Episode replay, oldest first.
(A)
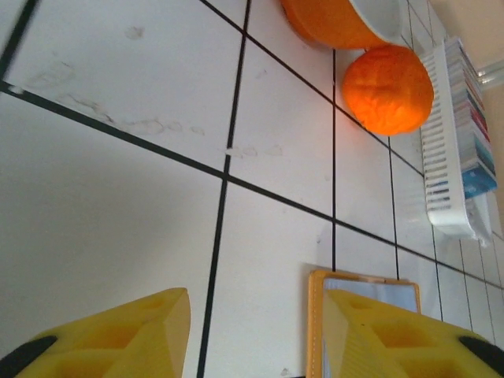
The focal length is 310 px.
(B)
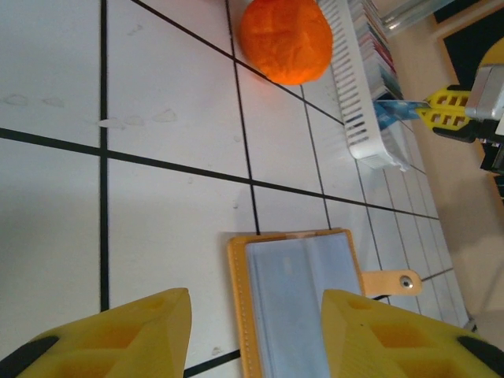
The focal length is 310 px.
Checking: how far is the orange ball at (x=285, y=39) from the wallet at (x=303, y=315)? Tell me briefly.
approx 18.8cm

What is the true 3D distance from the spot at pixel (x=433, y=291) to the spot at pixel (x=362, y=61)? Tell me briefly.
Roughly 35.6cm in a straight line.

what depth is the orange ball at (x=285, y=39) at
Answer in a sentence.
The camera is 22.0cm from the orange ball at (x=285, y=39).

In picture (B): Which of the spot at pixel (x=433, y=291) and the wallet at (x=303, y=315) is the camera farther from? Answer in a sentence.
The spot at pixel (x=433, y=291) lies farther out.

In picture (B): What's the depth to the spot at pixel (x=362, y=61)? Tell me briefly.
Around 36.3cm.

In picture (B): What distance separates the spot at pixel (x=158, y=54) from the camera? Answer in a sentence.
I'd say 18.1cm.

